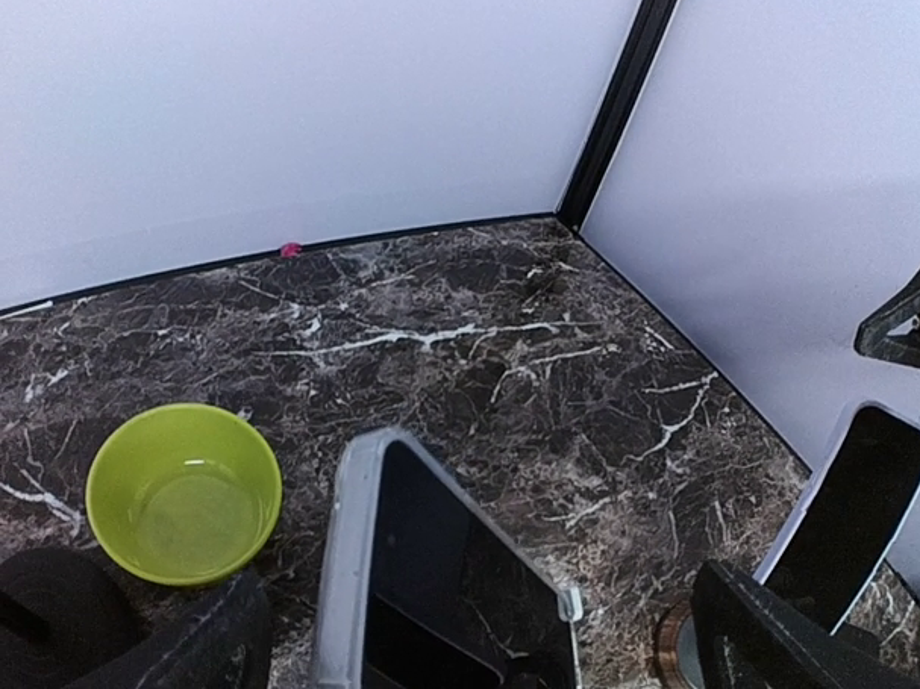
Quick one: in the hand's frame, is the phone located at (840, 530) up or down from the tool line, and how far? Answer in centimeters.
Down by 10.4 cm.
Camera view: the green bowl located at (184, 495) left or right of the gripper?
Left.
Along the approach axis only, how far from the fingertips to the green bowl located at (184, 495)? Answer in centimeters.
Around 14.6 cm.
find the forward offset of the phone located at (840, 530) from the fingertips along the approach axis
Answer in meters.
Around 0.095 m.
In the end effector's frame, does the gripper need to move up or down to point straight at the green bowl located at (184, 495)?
Down.
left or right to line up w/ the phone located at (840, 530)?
Right.
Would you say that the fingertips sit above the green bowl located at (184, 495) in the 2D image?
No.
